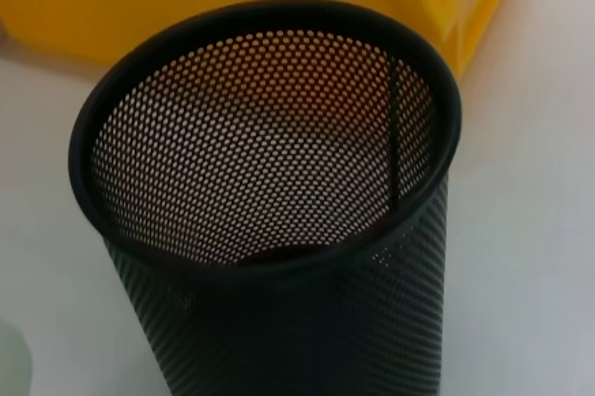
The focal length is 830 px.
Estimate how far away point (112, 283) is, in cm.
28.6
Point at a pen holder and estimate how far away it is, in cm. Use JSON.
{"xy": [281, 241], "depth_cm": 26.3}
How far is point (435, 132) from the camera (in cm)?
17.5
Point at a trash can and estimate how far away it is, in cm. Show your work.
Pixel: (300, 351)
Edge pixels: (97, 229), (443, 257)
Size in the image = sqrt((443 - 97)^2 + (257 - 229)^2) = 347 px
Physical size: about 7.7 cm
Distance = focal length * physical size / size in the image = 830 * 7.7 / 347 = 18.4 cm
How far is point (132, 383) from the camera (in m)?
0.259
